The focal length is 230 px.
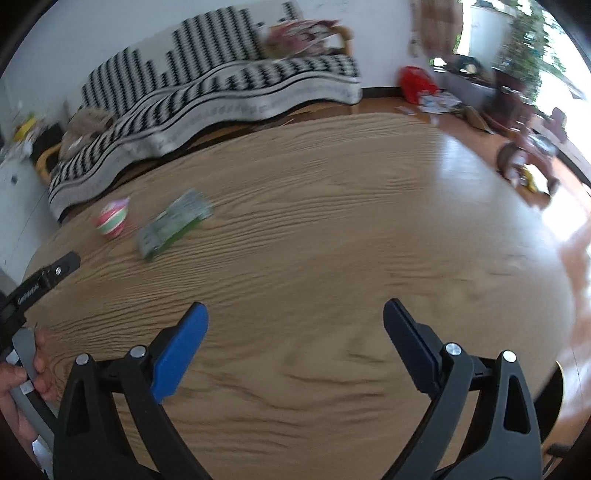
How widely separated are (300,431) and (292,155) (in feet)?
1.061

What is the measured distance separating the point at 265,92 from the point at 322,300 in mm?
824

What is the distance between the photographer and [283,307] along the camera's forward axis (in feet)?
0.586

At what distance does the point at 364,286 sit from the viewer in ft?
0.591

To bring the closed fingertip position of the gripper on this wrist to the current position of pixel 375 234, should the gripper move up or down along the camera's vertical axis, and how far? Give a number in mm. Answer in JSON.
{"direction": "up", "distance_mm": 44}

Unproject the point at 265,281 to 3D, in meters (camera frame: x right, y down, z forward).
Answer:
(-0.028, 0.034, 0.195)

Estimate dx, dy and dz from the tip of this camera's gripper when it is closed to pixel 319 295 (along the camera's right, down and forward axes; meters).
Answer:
(0.017, 0.007, 0.052)

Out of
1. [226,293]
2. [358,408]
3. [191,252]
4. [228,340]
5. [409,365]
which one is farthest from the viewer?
[191,252]

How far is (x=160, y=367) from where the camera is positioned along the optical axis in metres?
0.061

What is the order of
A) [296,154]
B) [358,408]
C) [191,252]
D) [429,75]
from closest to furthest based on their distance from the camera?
1. [358,408]
2. [191,252]
3. [296,154]
4. [429,75]

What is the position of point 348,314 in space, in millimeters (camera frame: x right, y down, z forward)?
(40, 56, 168)

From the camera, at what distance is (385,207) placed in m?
0.231

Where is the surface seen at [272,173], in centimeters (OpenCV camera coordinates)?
(-3.3, -9.1, 29.0)

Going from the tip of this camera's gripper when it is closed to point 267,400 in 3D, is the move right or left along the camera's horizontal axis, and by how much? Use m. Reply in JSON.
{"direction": "left", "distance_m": 0.023}

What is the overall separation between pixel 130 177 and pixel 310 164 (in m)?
0.879

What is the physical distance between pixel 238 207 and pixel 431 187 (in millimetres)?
240

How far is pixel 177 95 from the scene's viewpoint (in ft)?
2.277

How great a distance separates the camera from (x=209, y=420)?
0.406 ft

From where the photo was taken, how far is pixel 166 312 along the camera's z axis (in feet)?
0.609

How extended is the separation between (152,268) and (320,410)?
22.2cm

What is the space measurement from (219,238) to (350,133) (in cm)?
26.6

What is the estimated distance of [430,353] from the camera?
0.066 m

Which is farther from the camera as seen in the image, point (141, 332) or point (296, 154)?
point (296, 154)

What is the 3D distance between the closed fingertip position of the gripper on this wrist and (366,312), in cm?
6.8

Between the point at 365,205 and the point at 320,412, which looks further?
the point at 365,205

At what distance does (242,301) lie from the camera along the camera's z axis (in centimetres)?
18.6

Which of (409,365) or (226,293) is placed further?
(226,293)
